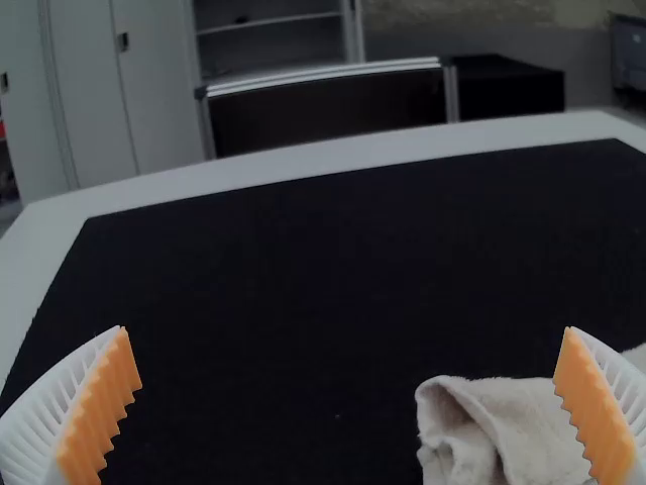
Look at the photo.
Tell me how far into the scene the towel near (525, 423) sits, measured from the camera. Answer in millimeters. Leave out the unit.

293

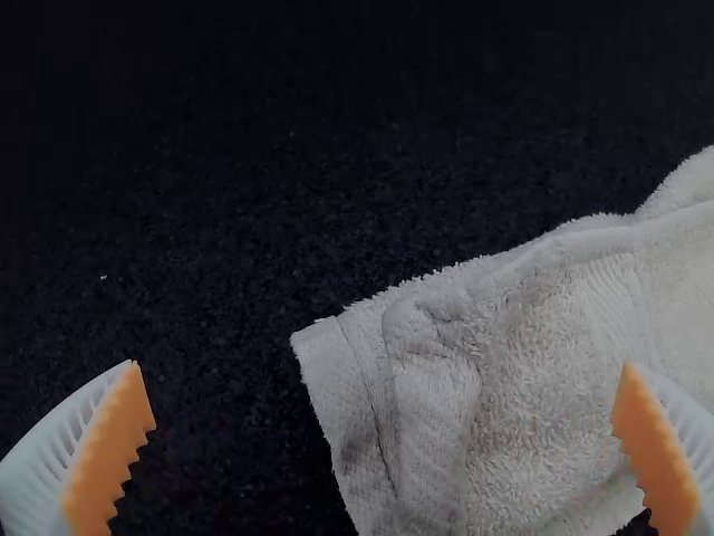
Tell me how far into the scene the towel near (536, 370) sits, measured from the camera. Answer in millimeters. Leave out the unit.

130

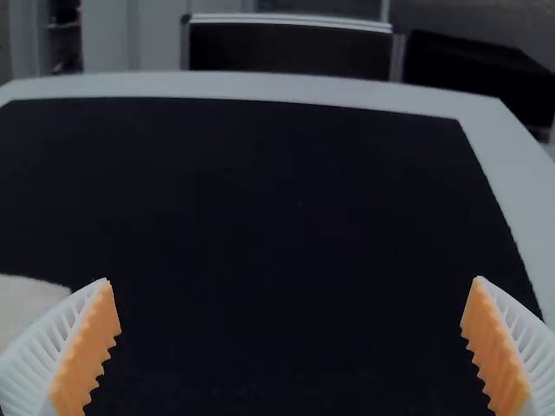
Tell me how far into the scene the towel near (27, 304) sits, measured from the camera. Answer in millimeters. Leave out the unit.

336

